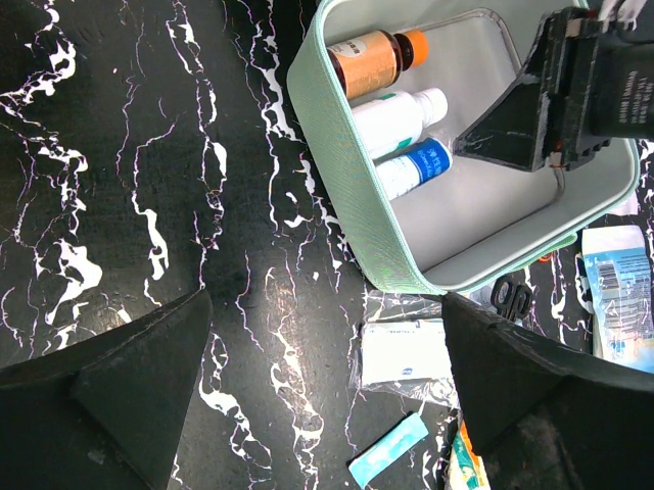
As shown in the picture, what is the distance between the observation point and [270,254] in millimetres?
322

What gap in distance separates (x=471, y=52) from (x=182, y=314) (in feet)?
1.266

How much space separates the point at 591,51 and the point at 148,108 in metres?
0.299

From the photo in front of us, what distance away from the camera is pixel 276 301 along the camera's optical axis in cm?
32.1

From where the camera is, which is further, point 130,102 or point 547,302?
point 547,302

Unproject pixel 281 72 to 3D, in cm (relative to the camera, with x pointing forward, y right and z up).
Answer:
(33.3, -3.9, 14.8)

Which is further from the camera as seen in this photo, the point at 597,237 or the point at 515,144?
the point at 597,237

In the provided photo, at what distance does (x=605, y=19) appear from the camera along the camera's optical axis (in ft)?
0.765

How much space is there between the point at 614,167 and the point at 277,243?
0.310 m

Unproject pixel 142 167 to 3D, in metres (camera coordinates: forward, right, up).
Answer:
(0.295, -0.138, 0.060)

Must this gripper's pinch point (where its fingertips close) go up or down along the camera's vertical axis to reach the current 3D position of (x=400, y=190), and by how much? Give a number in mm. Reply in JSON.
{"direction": "up", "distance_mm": 66}

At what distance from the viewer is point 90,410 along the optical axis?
0.075 m

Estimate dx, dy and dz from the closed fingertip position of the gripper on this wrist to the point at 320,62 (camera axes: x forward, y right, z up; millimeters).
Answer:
(110, -3, 141)

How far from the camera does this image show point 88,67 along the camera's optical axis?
0.287 m

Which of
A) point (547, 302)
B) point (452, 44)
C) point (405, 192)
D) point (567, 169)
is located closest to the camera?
point (567, 169)

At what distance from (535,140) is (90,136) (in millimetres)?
315

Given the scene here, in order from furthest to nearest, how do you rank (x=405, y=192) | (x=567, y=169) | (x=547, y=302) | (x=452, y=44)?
(x=547, y=302) > (x=452, y=44) > (x=405, y=192) > (x=567, y=169)

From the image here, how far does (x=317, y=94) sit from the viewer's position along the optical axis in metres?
0.281

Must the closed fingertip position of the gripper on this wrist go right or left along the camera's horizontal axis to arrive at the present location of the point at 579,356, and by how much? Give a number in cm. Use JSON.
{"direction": "right", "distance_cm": 5.7}

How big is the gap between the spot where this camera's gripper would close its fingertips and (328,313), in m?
0.188

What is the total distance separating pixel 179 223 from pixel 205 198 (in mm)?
27

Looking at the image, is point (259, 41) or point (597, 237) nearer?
point (259, 41)

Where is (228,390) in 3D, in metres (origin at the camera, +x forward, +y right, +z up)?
(0.305, -0.077, -0.109)

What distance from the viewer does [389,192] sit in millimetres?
317

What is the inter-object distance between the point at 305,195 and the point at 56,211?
181 millimetres

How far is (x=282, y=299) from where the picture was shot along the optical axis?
0.322 meters

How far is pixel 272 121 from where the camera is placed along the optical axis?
12.92 inches
